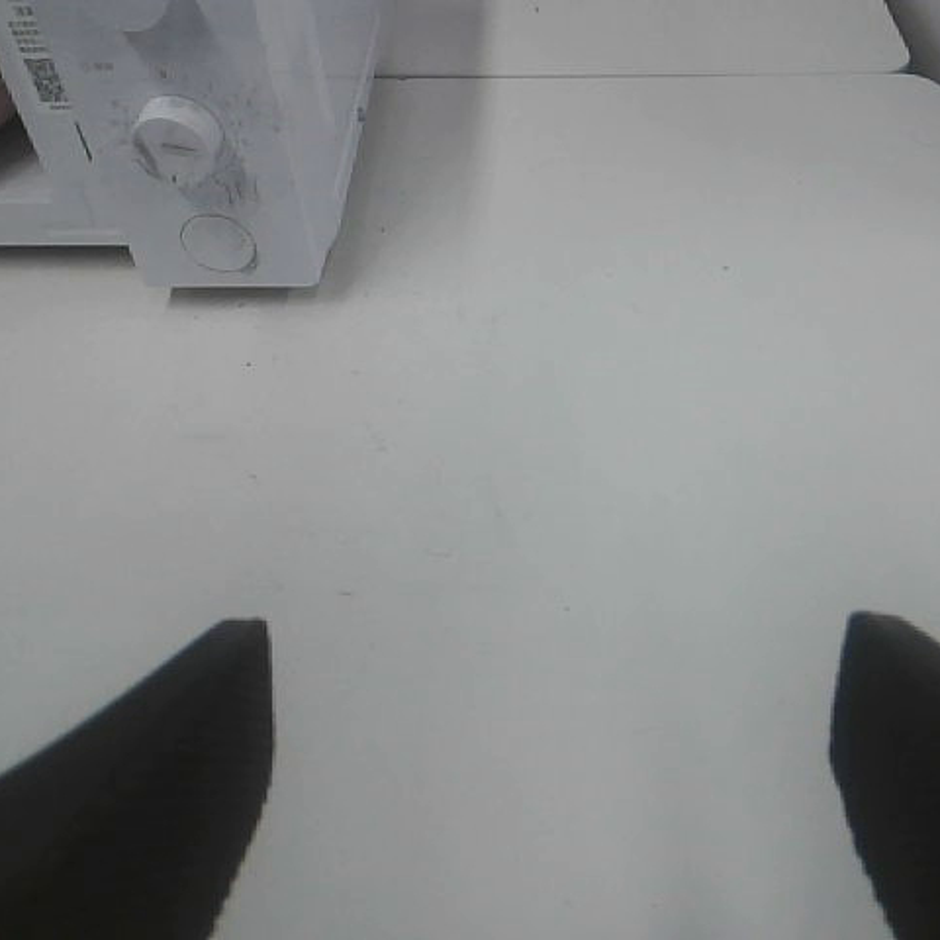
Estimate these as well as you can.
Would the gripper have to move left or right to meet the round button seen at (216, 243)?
Left for the round button seen at (216, 243).
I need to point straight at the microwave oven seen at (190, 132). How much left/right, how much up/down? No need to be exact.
The move is 152 mm to the left and 41 mm up.
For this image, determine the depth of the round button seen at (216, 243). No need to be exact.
498 mm.
